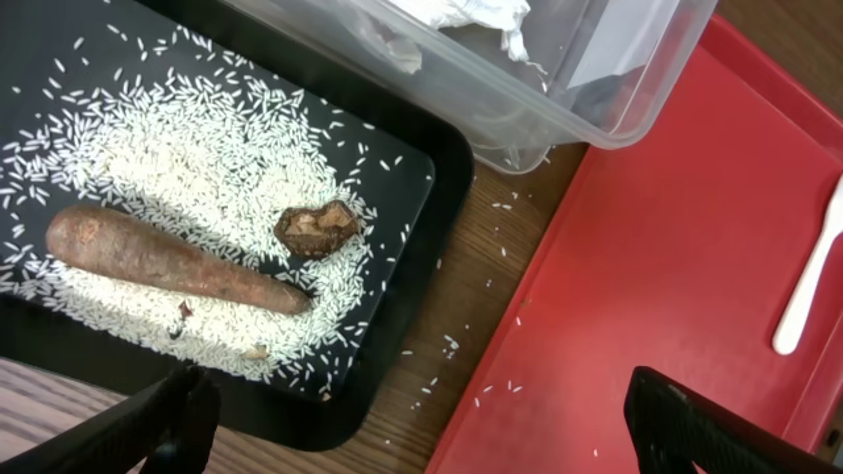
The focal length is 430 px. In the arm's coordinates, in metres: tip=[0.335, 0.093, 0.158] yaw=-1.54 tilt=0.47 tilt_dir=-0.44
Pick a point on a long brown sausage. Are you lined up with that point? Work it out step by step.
Long brown sausage: at (173, 265)
Where the gripper would land: (357, 282)
Gap right in the picture ~ -0.093 m
Gap up in the picture ~ 0.014 m
Picture right, in the arm's axes = (cos(yaw), sin(yaw)) = (cos(-1.54), sin(-1.54)) = (0.031, -1.000)
Picture up, in the arm's axes = (-sin(yaw), cos(yaw)) = (1.000, 0.031)
Move = gap right * picture right + gap up * picture up = -0.093 * (0.031, -1.000) + 0.014 * (1.000, 0.031) = (0.011, 0.093) m
New position = tip + move = (0.335, 0.093) + (0.011, 0.093) = (0.346, 0.186) m
Length of the move = sqrt(0.011**2 + 0.093**2) = 0.094 m
Lined up (within 0.02 m)? 0.094 >= 0.02, so no
